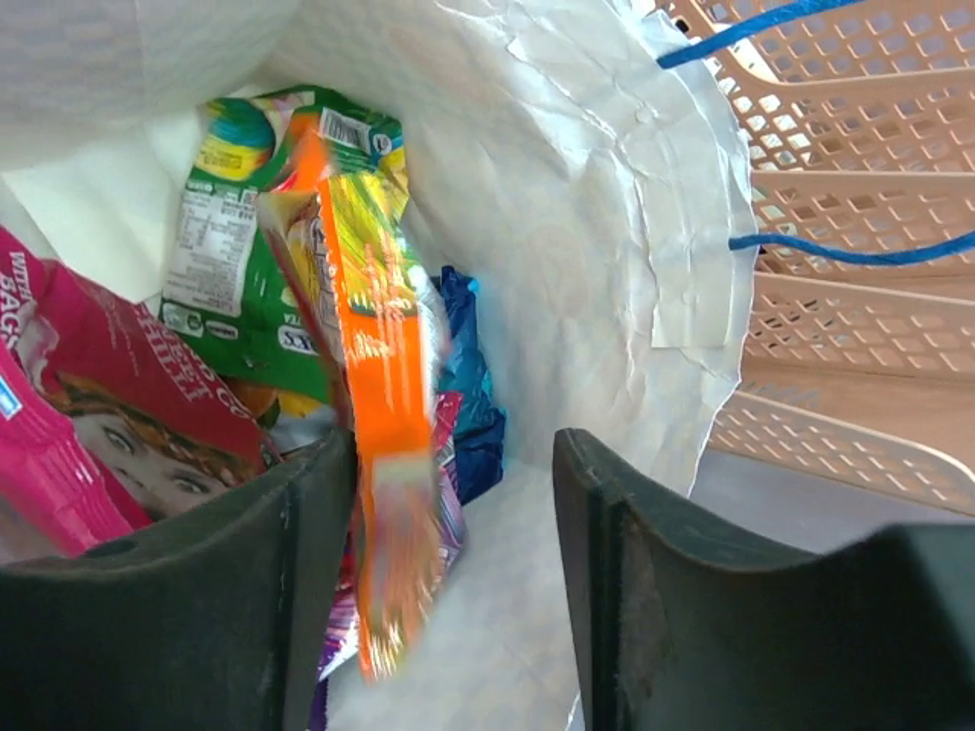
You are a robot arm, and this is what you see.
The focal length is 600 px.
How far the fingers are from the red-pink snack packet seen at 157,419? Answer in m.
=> 0.154 meters
